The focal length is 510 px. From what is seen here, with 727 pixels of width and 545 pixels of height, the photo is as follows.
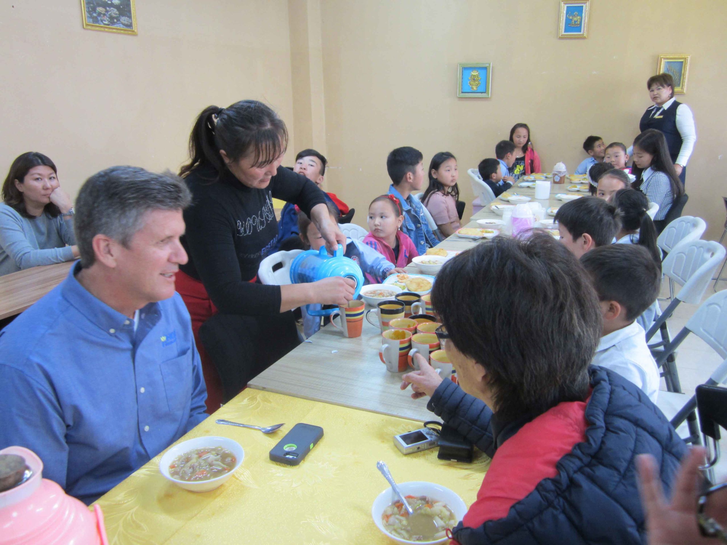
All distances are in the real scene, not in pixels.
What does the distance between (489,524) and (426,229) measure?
127 inches

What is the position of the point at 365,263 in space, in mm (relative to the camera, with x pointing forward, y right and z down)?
(2562, 9, -44)

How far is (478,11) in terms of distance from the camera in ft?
20.6

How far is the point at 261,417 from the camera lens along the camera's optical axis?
1260 millimetres

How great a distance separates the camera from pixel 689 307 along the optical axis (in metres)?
4.31

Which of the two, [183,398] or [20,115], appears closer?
[183,398]

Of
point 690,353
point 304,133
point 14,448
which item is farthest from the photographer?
point 304,133

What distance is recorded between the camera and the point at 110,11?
4043 millimetres

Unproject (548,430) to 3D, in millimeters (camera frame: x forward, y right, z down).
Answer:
(729, 267, 228)

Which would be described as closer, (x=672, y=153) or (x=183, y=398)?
(x=183, y=398)

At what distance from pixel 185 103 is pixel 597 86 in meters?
4.78

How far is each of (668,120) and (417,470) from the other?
19.0 feet

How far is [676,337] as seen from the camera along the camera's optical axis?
6.41 ft

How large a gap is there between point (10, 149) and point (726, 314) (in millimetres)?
4162

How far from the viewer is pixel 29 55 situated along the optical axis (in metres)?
3.52

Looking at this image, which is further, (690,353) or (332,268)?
(690,353)

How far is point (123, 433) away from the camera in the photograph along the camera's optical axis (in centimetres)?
119

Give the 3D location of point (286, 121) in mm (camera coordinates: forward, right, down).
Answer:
(6520, -999, -1944)

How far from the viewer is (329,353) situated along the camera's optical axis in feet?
5.38

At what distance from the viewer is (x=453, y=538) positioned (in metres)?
0.77

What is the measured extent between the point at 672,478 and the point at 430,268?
5.72 ft

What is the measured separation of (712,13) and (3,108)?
22.6ft

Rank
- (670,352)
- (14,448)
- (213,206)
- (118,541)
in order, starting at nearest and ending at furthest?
(14,448), (118,541), (213,206), (670,352)
